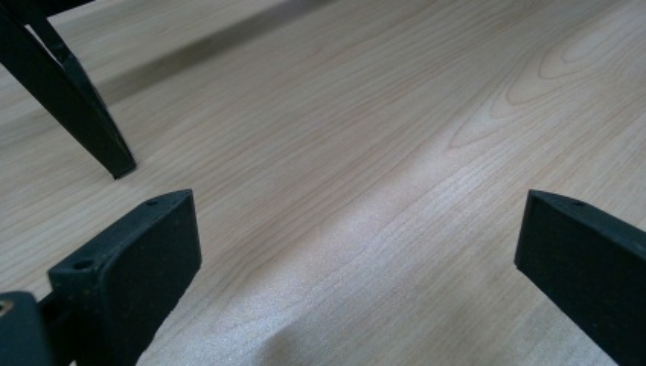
Measured from the camera, the spot at (279, 345) is 11.1 centimeters away.
With the spot at (453, 130) set to zero depth, the spot at (194, 73) sits at 7.8 centimeters.
From the viewpoint of this photo, the spot at (569, 179) is 13.6 centimeters away.
The spot at (453, 130) lies at a distance from the spot at (569, 179) of about 5.3 centimeters.
Of the spot at (617, 290) and the spot at (122, 145), the one with the larger depth is the spot at (122, 145).
